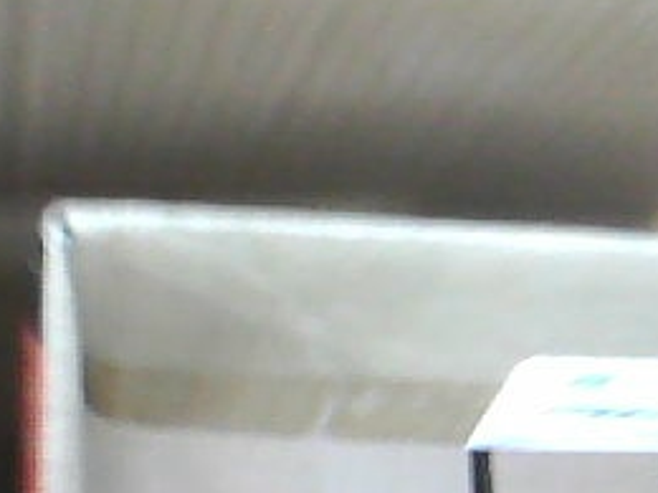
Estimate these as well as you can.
From the camera's point of view, how much farther is pixel (520, 418) than pixel (229, 231) (inches)? Roughly is fine. Tell me briefly.
The gap is 3 in.

Which one's further back, pixel (633, 26) or pixel (92, 190)? Tell me briefly.
Pixel (92, 190) sits farther back.

At what distance from the camera does pixel (383, 206) appear (inches)? Roughly is fine. Tell me briefly.
The camera is 13 in from pixel (383, 206).

Let me know the depth of pixel (530, 474). Measure in inches. Roughly is fine. Tell me briefly.
Around 13 in.

What distance is pixel (601, 294) from the camera at (inches)? Roughly is fine. Tell me briefly.
8 in.

What distance separates pixel (530, 474) from pixel (601, 294) (inches)? Roughly is fine. Tell me briefly.
I get 5 in.

